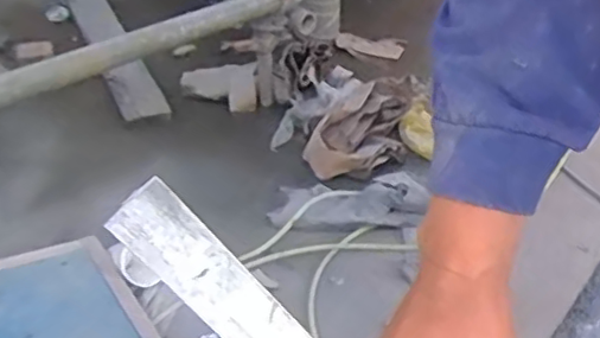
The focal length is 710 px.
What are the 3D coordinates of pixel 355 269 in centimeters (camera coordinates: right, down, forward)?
(9.3, 16.6, 117.0)

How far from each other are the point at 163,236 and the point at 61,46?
1767 millimetres

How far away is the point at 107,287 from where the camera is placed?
1.111 m

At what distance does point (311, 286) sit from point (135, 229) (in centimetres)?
91.4

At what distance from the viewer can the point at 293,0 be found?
145.0 cm

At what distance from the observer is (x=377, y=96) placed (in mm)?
1412

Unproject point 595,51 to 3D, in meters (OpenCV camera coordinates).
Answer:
(0.148, -0.059, 0.346)

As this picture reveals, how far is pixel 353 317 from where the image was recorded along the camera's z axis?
43.13 inches

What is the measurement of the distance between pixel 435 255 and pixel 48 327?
0.805 metres

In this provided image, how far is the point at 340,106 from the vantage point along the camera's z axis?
1.414 meters

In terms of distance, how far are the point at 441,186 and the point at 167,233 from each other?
0.152 meters

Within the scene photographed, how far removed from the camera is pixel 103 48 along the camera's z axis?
1.229m

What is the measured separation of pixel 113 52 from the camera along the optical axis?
123.6 centimetres

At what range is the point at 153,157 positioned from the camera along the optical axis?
1560 mm

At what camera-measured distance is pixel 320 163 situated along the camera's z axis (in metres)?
1.380

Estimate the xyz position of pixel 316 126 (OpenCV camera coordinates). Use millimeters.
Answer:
(35, -84, 1415)

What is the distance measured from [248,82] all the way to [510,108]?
130.3cm

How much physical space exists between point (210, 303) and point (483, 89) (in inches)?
6.50
